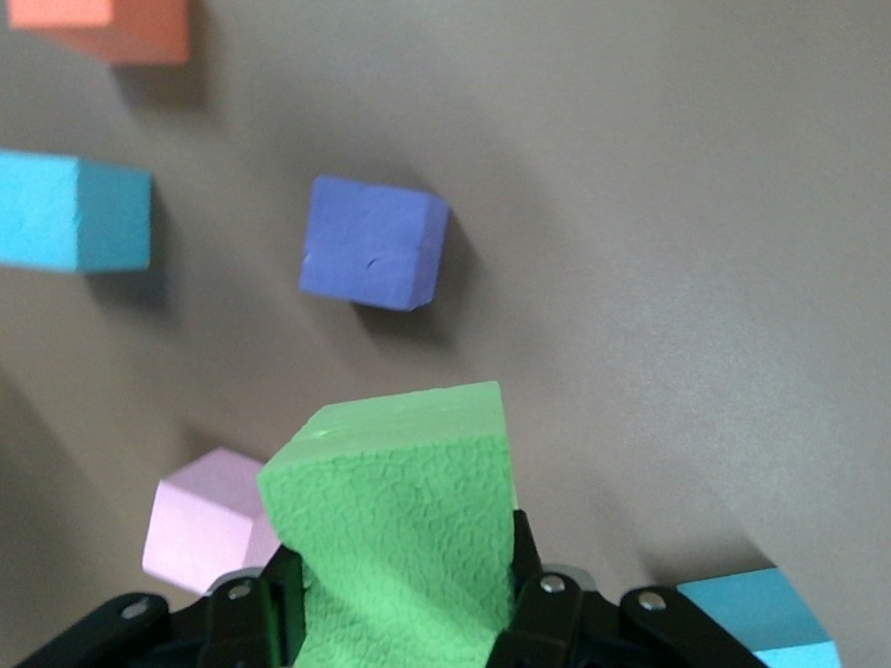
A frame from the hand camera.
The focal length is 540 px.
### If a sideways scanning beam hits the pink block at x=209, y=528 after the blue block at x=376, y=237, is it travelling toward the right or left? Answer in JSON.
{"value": "left"}

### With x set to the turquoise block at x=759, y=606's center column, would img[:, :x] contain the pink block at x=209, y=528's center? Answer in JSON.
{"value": "yes"}

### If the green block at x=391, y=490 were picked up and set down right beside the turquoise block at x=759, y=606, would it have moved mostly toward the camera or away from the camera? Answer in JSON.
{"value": "away from the camera"}

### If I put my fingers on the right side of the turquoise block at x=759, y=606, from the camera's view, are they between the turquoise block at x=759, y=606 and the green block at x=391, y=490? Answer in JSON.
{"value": "no"}

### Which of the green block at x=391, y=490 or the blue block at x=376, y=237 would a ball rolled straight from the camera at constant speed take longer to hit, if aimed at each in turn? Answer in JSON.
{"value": "the blue block"}

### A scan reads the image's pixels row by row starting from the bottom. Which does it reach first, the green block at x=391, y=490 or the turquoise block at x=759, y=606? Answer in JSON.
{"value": "the turquoise block"}

